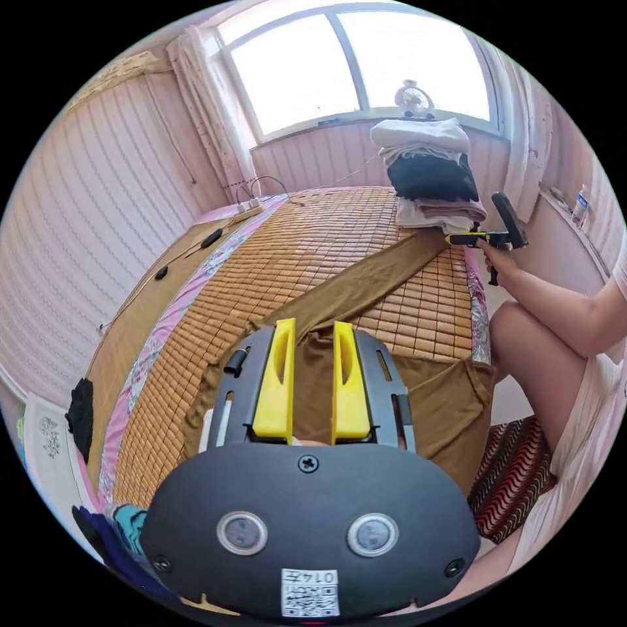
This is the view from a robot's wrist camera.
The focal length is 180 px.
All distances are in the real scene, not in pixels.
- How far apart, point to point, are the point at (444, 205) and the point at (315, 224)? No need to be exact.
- ~45 centimetres.
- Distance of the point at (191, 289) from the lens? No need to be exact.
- ~64 centimetres.
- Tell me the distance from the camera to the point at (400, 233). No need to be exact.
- ~49 centimetres.
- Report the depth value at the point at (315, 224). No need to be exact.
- ~64 centimetres.
